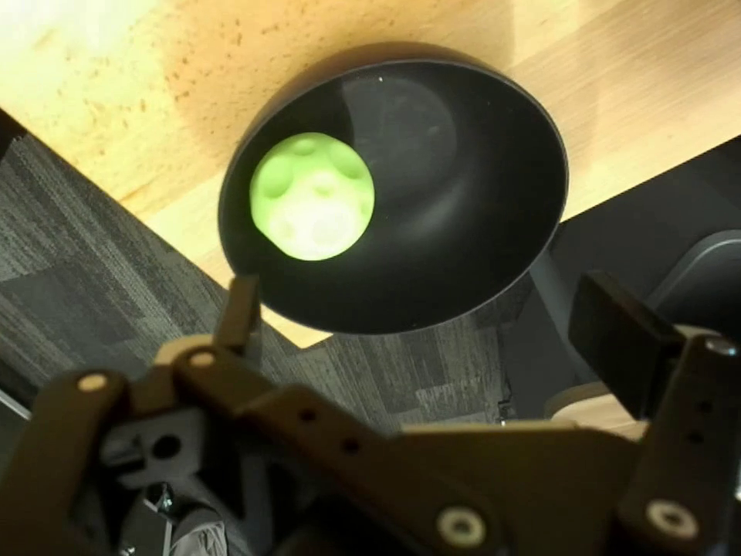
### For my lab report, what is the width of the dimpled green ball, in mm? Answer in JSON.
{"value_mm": 61}

